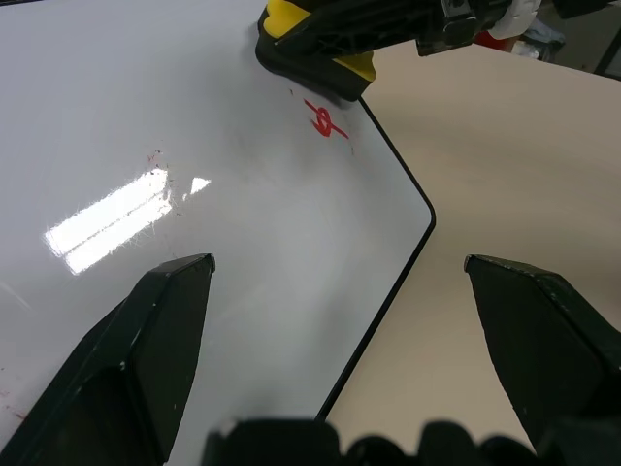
Depth-wise, which is further back, the spot at column 378, row 307 or the spot at column 199, row 199?
Answer: Of the spot at column 378, row 307 and the spot at column 199, row 199, the one sitting further away is the spot at column 378, row 307.
Please verify whether the lens is less than 20 inches from the small red drawing near column 326, row 121. True or false?
Answer: true
What is the range offset of the spot at column 311, row 93 behind the spot at column 169, row 393?
Answer: The depth of the spot at column 311, row 93 minus the depth of the spot at column 169, row 393 comes out to 6.1 inches.
Say how far the eraser near column 280, row 16 is from the small red drawing near column 326, row 121.
Answer: The distance separating the eraser near column 280, row 16 and the small red drawing near column 326, row 121 is roughly 2.4 inches.
